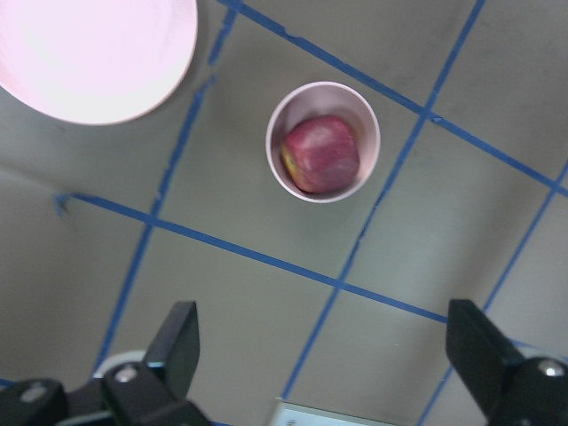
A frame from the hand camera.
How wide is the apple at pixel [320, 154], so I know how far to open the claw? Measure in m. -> 0.076
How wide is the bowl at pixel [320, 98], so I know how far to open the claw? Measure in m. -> 0.121
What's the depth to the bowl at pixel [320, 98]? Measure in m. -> 0.445
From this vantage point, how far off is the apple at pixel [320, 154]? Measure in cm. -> 41.3
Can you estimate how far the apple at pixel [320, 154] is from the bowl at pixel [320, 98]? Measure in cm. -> 7.2
